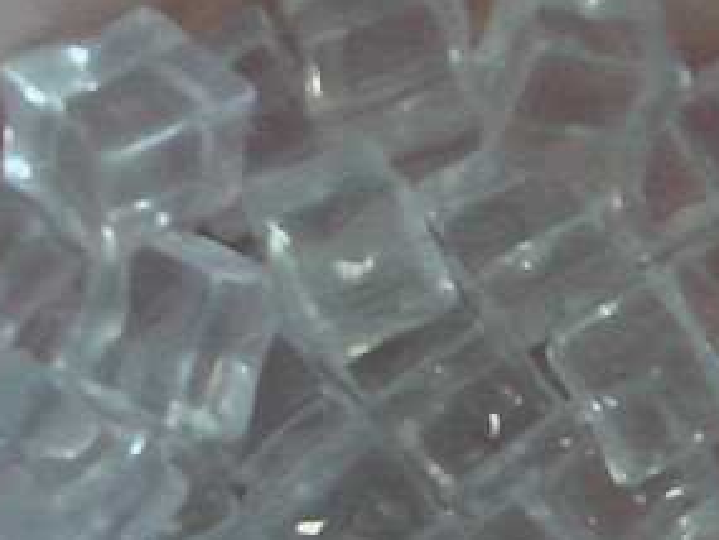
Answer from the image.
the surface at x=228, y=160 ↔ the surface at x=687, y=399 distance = 8.1 centimetres.
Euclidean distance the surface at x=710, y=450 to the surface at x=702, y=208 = 3.8 centimetres.
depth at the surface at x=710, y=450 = 18.6 centimetres.
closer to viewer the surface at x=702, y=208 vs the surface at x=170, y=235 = The surface at x=170, y=235.
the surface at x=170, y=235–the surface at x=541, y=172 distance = 5.6 centimetres.
